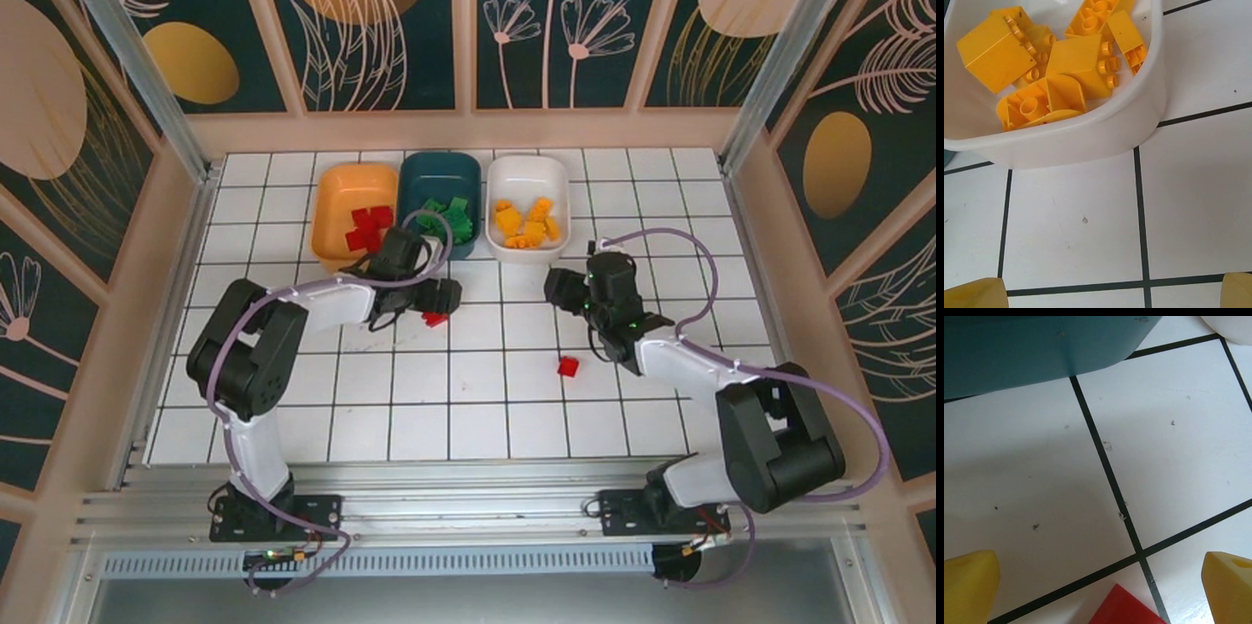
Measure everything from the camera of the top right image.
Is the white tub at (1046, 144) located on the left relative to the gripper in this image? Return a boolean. True
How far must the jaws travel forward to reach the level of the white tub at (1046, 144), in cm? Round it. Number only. 11
